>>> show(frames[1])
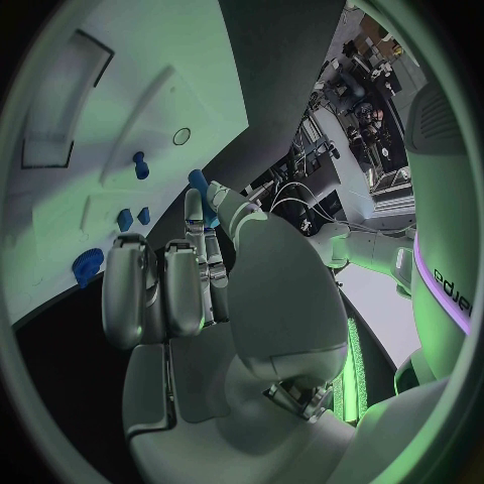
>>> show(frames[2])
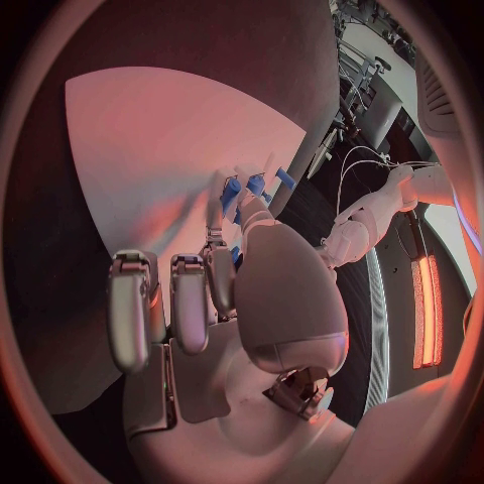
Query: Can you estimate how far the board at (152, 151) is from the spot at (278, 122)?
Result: ~168 mm.
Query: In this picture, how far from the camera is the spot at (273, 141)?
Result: ~181 mm.
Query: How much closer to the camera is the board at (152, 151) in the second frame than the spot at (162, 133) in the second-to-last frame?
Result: 39 mm.
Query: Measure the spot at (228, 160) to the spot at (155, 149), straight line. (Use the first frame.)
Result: ~194 mm.
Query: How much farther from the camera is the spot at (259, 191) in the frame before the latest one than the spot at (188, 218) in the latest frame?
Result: 1522 mm.
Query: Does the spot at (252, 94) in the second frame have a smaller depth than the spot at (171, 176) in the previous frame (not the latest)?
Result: Yes.
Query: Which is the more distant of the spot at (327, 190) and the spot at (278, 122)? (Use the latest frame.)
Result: The spot at (327, 190).
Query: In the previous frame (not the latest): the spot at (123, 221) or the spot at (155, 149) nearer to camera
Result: The spot at (155, 149).
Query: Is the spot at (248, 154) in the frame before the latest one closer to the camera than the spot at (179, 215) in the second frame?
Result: No.
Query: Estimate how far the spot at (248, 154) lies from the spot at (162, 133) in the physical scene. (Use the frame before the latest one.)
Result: ~261 mm.
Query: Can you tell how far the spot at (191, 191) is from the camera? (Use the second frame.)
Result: ~122 mm.
